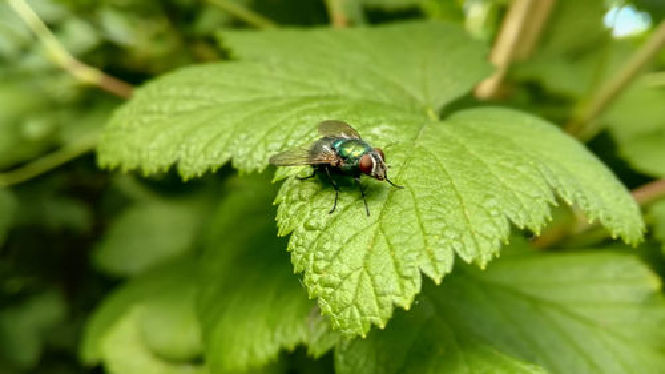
Query: To grasp the fly at (338, 157), what opening width is needed?
Result: approximately 8 mm
Query: How far off is the green leaf at (394, 120) from the fly at (338, 157)?
Result: approximately 7 mm
Query: depth from camera for the green leaf at (394, 120)
Result: approximately 64 mm
Query: What would the fly at (338, 157) measure tip to tip?
Result: approximately 12 mm
